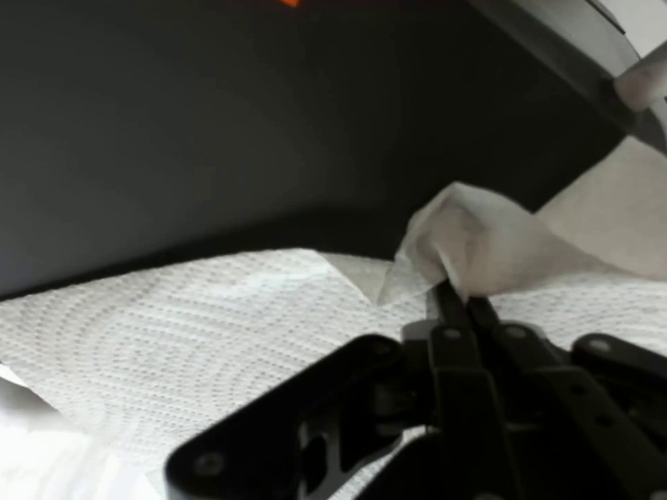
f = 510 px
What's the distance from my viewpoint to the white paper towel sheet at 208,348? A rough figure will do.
Approx. 7 in
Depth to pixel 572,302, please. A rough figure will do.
Approx. 6 in
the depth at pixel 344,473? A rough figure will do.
Approx. 4 in
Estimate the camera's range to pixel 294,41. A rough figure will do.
Approx. 5 in
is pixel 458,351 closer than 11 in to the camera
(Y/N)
Y
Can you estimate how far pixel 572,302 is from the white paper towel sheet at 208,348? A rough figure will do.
Approx. 5 in
